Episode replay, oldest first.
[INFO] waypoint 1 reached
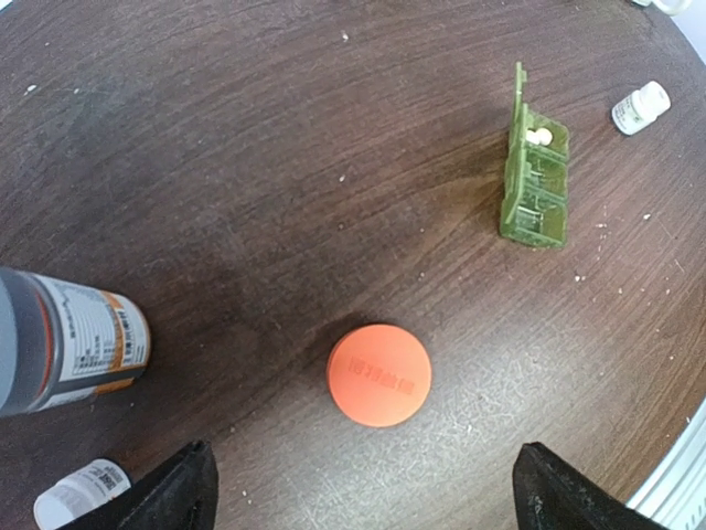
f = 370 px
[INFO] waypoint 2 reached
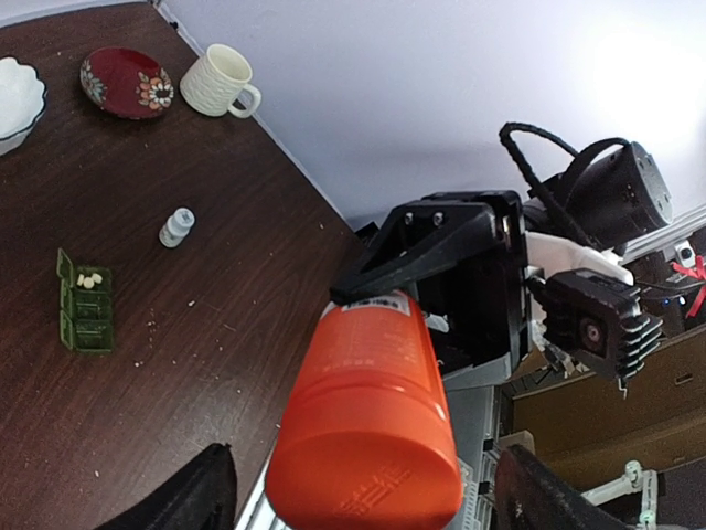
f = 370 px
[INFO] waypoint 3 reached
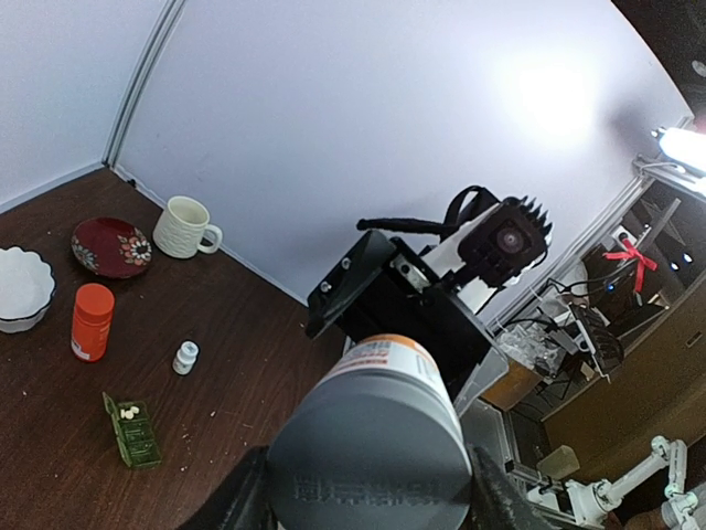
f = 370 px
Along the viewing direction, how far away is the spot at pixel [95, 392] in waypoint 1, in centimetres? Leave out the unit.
13.0
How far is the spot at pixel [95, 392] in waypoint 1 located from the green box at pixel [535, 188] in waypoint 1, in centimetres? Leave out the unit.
25.6
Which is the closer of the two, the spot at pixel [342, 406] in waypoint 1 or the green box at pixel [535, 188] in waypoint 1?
spot at pixel [342, 406] in waypoint 1
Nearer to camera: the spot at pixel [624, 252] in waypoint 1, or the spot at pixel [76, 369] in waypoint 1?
spot at pixel [76, 369] in waypoint 1
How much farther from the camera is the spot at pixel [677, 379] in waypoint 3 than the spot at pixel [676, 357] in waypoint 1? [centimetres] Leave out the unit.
164.3
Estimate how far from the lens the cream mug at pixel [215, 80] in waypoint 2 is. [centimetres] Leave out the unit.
48.7
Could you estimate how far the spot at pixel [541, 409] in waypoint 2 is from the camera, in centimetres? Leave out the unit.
271.2
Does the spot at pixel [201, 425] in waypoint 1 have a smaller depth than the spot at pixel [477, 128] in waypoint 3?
Yes.
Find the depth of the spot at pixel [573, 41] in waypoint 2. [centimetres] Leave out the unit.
46.1
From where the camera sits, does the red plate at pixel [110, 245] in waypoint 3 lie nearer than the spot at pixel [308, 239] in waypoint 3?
Yes.
